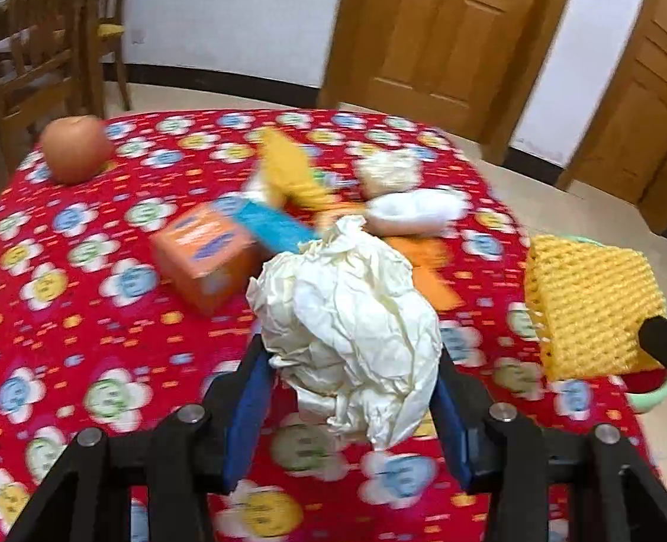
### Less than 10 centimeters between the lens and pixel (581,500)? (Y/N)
Y

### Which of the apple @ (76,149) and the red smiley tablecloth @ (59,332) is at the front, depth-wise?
the red smiley tablecloth

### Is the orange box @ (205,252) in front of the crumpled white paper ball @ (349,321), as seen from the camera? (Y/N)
N

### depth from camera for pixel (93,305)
20.6 centimeters

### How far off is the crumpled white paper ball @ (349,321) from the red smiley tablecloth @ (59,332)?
21.1 centimeters

